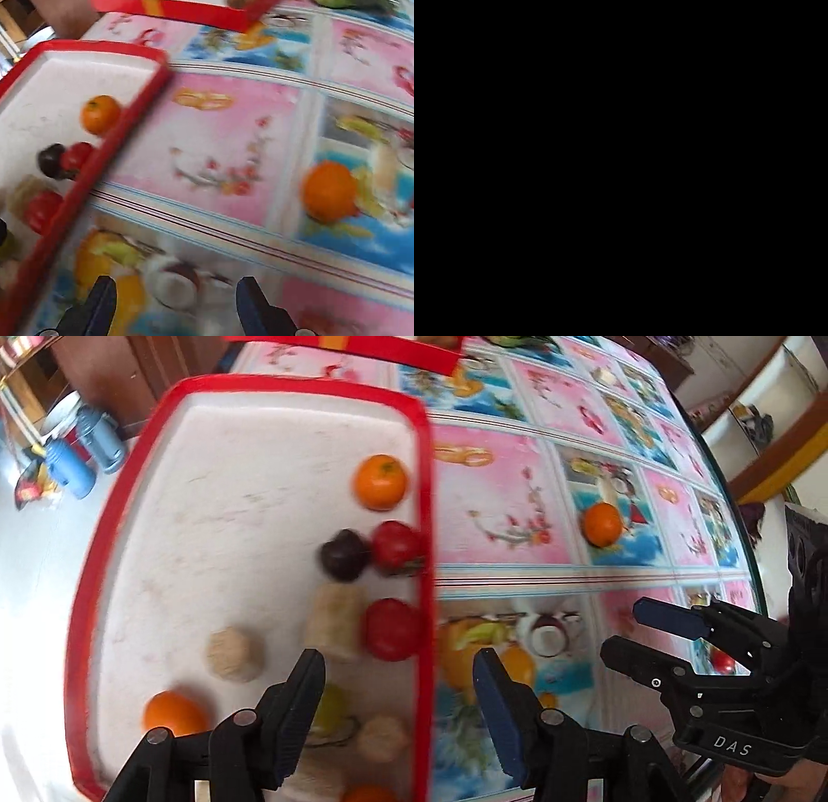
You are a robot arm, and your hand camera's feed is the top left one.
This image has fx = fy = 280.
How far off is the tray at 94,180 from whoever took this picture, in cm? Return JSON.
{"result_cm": 19.4}
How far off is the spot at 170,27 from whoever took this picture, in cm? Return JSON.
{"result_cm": 31.3}
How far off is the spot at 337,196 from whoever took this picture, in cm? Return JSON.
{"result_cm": 14.3}
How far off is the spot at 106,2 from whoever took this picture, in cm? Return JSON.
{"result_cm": 33.9}
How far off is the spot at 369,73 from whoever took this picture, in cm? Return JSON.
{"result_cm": 22.5}
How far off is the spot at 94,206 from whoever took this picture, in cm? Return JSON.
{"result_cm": 19.6}
